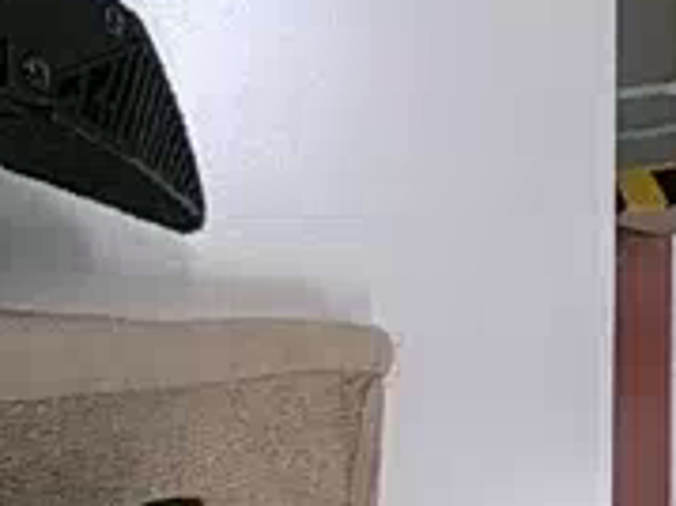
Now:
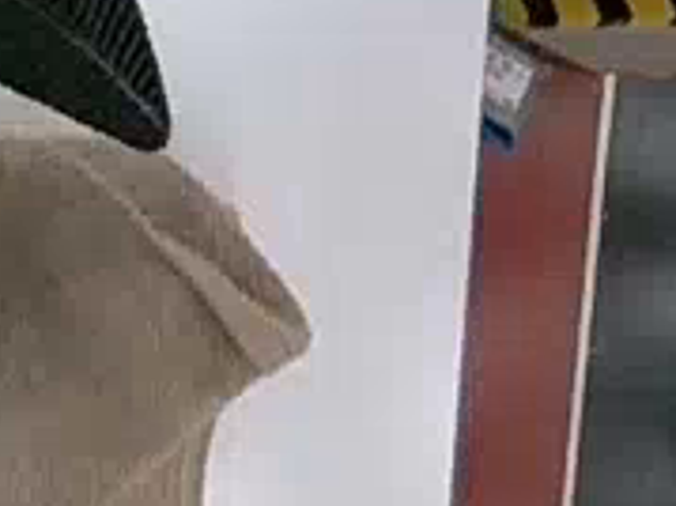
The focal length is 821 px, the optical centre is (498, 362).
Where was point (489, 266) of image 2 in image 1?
hidden
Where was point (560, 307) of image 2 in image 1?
[648, 469]
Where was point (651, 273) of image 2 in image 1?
out of view
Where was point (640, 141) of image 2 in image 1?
out of view
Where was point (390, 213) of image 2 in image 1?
out of view
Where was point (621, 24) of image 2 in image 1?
out of view
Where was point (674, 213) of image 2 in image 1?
out of view
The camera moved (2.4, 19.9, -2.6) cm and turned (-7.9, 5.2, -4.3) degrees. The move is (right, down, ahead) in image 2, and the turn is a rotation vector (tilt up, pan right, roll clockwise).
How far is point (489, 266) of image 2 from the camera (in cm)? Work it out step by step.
Match in image 1: hidden, so can't triangulate
Estimated depth ~ 237.8 cm
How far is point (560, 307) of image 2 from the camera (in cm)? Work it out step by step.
Match in image 1: (648, 469)
Lens distortion: small
With the camera's turn undone = (648, 469) rotated by (7.9, -5.2, 4.3) degrees = (567, 363)
Shift in y = 363 - 307 = 56 px
Pixels from centre = 363 - 362 = 1 px
Depth = (focal length * move down - pixels from centre * move ahead) / shift = (821 * 19.9 - 1 * (-2.6)) / 56 = (16337.9 - (-2.6)) / 56 = 16340.5 / 56 = 291.8 cm
